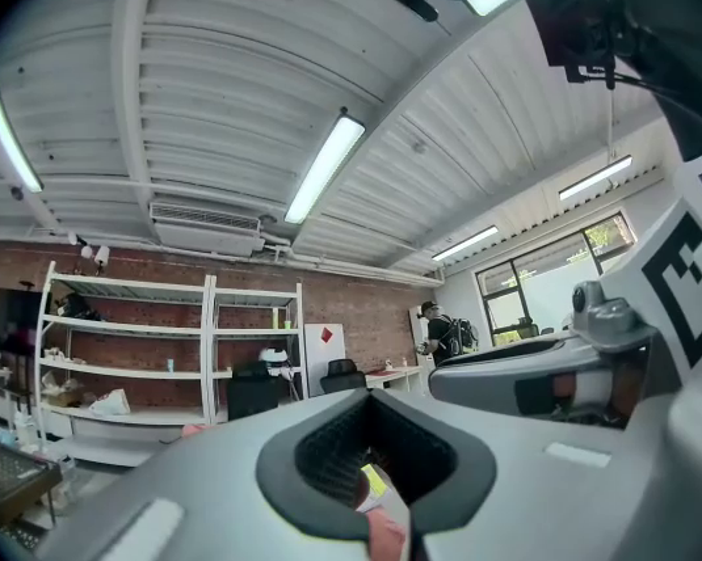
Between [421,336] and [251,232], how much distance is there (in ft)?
11.491

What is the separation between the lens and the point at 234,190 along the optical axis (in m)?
1.953

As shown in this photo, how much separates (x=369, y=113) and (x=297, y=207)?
104.7 cm

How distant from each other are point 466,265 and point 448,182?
2.745 meters

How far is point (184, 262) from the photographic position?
226.9 cm

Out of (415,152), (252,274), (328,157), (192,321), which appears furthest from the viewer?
(252,274)

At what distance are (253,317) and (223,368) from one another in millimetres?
760

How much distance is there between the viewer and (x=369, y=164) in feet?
6.077

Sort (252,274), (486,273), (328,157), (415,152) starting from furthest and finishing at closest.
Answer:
(486,273) > (252,274) > (415,152) > (328,157)

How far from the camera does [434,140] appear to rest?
5.164ft

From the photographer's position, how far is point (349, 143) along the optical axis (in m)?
1.266

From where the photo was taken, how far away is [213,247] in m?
2.317

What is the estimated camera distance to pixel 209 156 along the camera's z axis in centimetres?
149.4

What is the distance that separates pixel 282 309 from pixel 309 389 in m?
1.206

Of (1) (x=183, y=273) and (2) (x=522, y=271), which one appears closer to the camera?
(1) (x=183, y=273)

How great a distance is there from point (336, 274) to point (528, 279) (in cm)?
397.3

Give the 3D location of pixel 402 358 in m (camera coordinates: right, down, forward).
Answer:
(0.989, 1.527, 3.607)

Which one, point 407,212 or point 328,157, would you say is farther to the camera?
point 407,212

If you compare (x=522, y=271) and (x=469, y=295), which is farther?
(x=469, y=295)

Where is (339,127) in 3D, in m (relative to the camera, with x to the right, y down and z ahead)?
(-0.092, -1.015, 1.146)

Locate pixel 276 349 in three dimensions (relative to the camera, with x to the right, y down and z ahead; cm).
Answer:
(-83.3, 75.1, 205.7)

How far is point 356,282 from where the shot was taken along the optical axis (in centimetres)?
369.1

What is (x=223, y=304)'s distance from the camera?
2.343 meters
